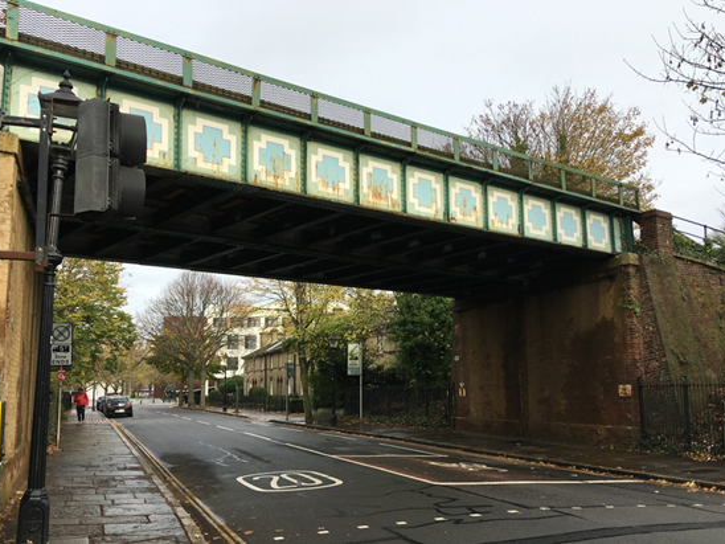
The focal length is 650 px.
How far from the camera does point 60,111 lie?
5.01 m

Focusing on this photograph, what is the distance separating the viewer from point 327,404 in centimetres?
3829

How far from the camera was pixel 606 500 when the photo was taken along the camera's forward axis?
418 inches

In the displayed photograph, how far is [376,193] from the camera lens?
15.5 meters

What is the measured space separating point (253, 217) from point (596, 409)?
1213 centimetres

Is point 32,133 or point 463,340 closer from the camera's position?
point 32,133

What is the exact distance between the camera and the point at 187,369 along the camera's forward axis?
68916 mm

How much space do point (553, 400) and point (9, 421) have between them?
17.0 metres

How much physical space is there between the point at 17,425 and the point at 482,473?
30.0ft

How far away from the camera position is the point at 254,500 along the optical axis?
34.9 ft

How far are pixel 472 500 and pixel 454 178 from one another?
9283 mm

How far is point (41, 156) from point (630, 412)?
18.2 meters

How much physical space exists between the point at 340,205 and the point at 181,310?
48245mm

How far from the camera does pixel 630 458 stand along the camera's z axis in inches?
651

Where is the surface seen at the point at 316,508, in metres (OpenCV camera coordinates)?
(-0.70, 3.60, 9.85)

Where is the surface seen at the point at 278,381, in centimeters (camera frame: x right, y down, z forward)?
(-827, 1079, 6352)

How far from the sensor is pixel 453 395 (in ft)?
90.7

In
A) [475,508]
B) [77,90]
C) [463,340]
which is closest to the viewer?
[475,508]

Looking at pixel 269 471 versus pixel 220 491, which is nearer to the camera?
pixel 220 491

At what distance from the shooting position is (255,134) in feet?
45.2

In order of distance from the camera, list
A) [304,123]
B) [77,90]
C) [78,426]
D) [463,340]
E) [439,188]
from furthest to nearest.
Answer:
[78,426] → [463,340] → [439,188] → [304,123] → [77,90]

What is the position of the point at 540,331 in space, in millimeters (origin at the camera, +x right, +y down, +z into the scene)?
(6110, 2047, 22569)

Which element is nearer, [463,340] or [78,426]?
[463,340]
